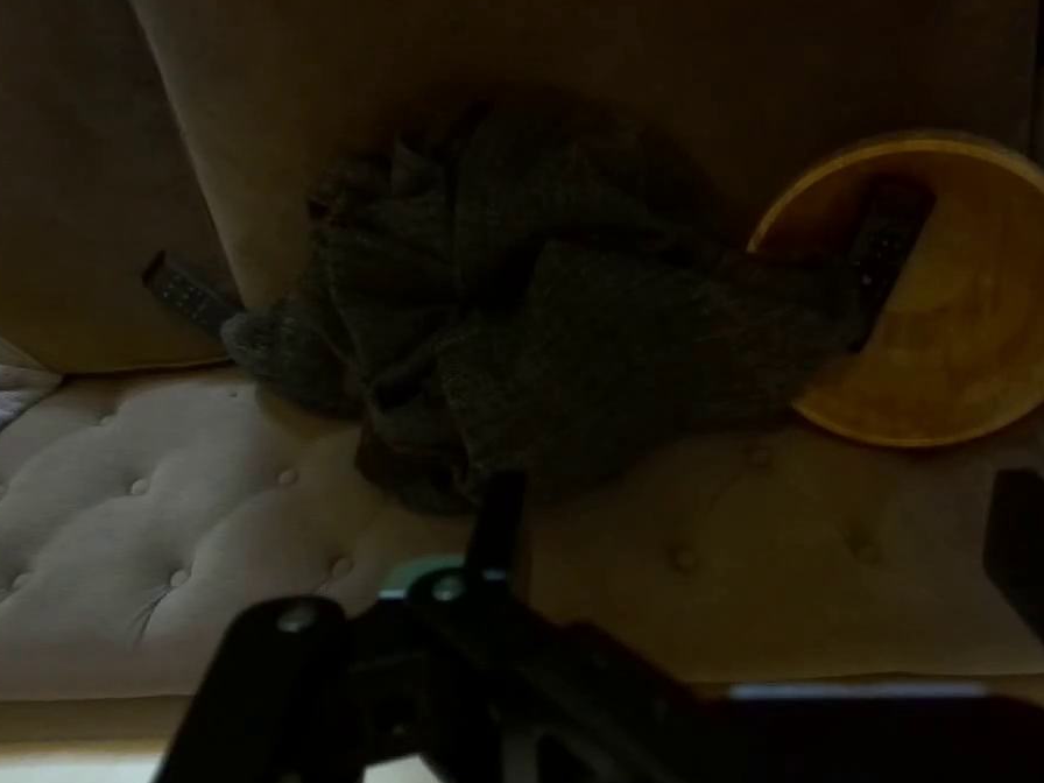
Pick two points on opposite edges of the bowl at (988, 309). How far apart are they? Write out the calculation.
Physical size ≈ 26.2 cm
Edges: (890, 135), (972, 438)
Size in the image = √((972 - 890)² + (438 - 135)²) = 314 px
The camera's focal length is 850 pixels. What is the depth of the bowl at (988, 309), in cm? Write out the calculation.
Distance from the camera = focal length · physical size / size in the image = 850 · 26.2 / 314 = 70.9 cm
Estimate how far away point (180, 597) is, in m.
0.696
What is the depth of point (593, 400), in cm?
67.4
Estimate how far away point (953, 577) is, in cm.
63.4
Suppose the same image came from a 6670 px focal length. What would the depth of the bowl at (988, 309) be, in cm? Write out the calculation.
Distance from the camera = focal length · physical size / size in the image = 6670 · 26.2 / 314 = 556.5 cm
